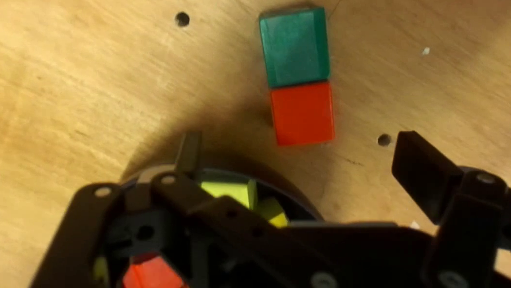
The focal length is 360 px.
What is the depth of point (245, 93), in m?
0.24
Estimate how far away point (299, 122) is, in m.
0.22
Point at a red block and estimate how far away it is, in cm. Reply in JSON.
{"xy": [303, 113], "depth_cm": 21.6}
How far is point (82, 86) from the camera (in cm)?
24.8
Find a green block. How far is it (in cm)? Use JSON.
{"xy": [296, 47], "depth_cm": 20.3}
